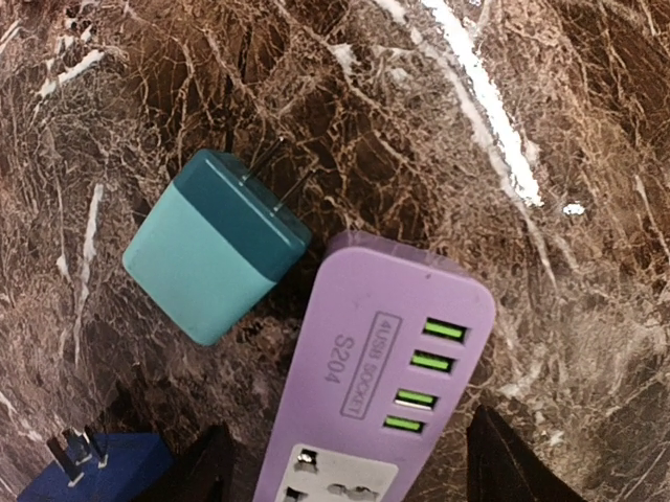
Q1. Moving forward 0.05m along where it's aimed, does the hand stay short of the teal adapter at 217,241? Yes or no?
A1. no

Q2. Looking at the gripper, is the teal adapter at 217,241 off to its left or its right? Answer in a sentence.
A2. To center on the teal adapter at 217,241, the arm must translate left.

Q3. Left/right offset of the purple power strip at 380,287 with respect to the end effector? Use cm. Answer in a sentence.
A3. To line the gripper up with the purple power strip at 380,287, it needs to move 1.1cm to the right.

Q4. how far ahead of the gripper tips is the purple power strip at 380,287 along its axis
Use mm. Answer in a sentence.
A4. In the pointing direction, the distance still to close between the jaws and the purple power strip at 380,287 is 13mm.

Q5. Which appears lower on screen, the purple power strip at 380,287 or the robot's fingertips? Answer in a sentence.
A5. In the photo, the robot's fingertips appear lower than the purple power strip at 380,287.

